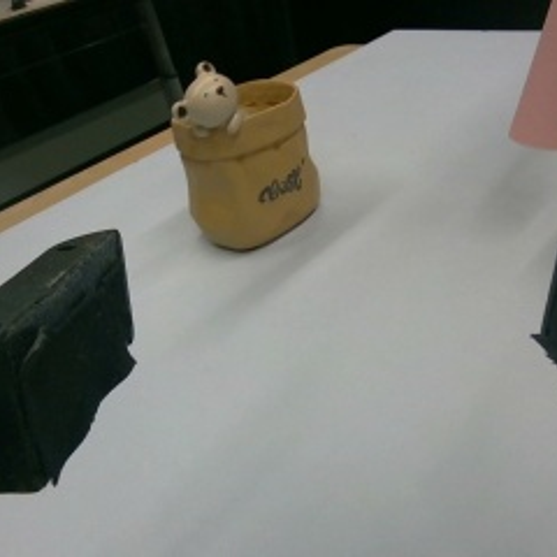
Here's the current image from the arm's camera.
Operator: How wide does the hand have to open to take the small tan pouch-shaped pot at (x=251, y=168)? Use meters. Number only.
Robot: 0.075
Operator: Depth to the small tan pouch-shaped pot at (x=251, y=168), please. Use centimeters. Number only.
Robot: 28.0
